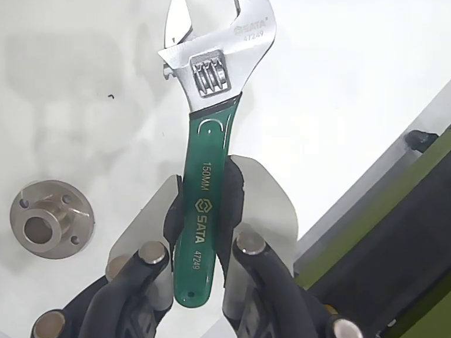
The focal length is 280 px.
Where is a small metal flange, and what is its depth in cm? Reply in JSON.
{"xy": [52, 227], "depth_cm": 18.1}
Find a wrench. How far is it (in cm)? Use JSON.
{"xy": [207, 115], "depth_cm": 10.8}
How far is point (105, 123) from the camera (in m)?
0.19
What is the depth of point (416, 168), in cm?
70.1
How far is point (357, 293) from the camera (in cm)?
78.3
